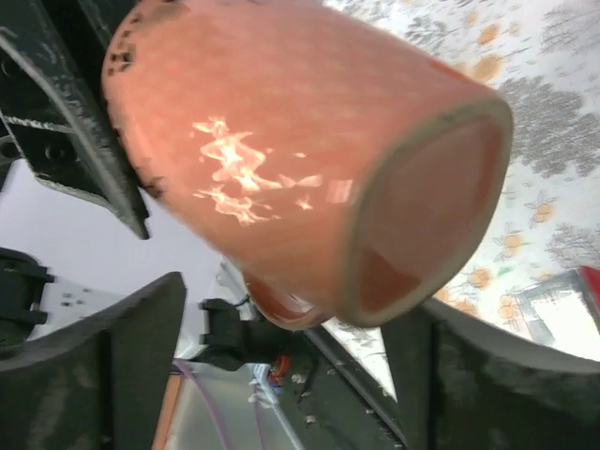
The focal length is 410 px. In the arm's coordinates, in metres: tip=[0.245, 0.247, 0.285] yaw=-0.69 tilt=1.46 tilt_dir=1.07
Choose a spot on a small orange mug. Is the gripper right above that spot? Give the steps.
Small orange mug: pixel (317, 144)
Where the gripper would land: (589, 344)
Error right in the picture ≈ 0.081 m (as if seen from straight overhead; perspective puts the point's pixel left of the landing spot)
Error up in the picture ≈ -0.010 m (as if seen from straight overhead; perspective puts the point's pixel above the landing spot)
Picture right, in the arm's axes = (cos(yaw), sin(yaw)) = (cos(-0.69), sin(-0.69)) = (0.771, -0.637)
Picture up, in the arm's axes = (-sin(yaw), cos(yaw)) = (0.637, 0.771)
Move = error right · picture right + error up · picture up = 0.081 · (0.771, -0.637) + (-0.010) · (0.637, 0.771) = (0.056, -0.059) m
Target = tip + move = (0.245, 0.247) + (0.056, -0.059) = (0.301, 0.188) m
Distance to move = √(0.056² + (-0.059)²) = 0.081 m
Lined up (within 0.02 m)? 0.081 ≥ 0.02, so no
